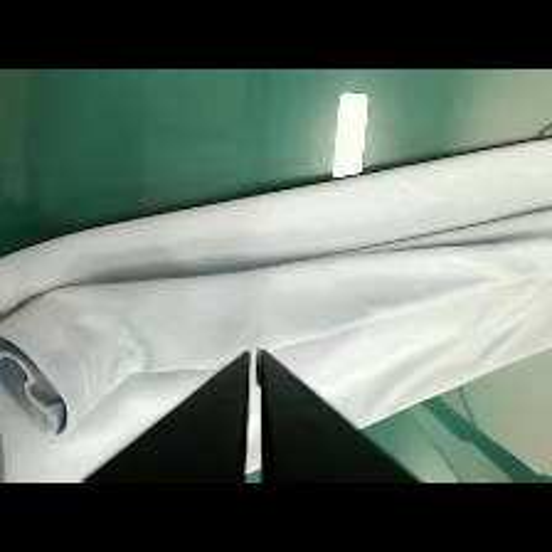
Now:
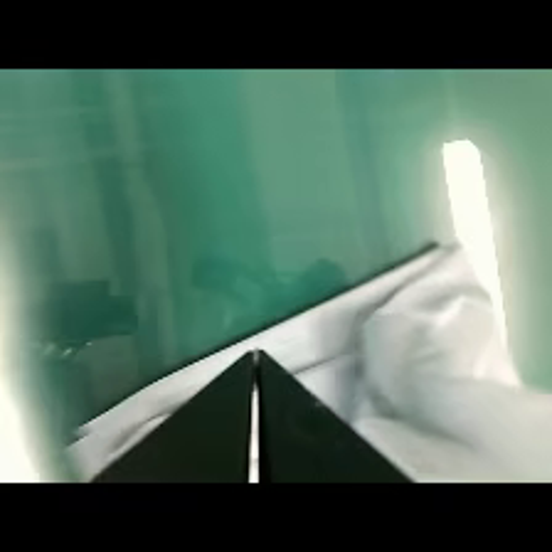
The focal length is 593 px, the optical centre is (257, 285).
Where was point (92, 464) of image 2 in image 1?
[18, 321]
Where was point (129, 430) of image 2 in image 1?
[80, 282]
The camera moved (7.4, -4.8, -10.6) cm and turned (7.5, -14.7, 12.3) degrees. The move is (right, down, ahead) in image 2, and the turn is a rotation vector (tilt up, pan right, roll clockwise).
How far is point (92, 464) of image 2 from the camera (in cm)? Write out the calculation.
In image 1: (18, 321)
Lens distortion: small
With the camera's turn undone = (18, 321) rotated by (-7.5, 14.7, -12.3) degrees = (198, 427)
Shift in x = 198 - 92 = 106 px
Pixels from centre = 198 - 257 = -59 px
Depth = (focal length * move right - pixels from centre * move ahead) / shift = (593 * 7.4 - (-59) * (-10.6)) / 106 = (4388.2 - 625.4) / 106 = 3762.8 / 106 = 35.5 cm
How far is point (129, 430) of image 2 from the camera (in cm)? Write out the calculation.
In image 1: (80, 282)
Lens distortion: small
With the camera's turn undone = (80, 282) rotated by (-7.5, 14.7, -12.3) degrees = (247, 379)
Shift in x = 247 - 129 = 118 px
Pixels from centre = 247 - 257 = -10 px
Depth = (focal length * move right - pixels from centre * move ahead) / shift = (593 * 7.4 - (-10) * (-10.6)) / 118 = (4388.2 - 106) / 118 = 4282.2 / 118 = 36.3 cm
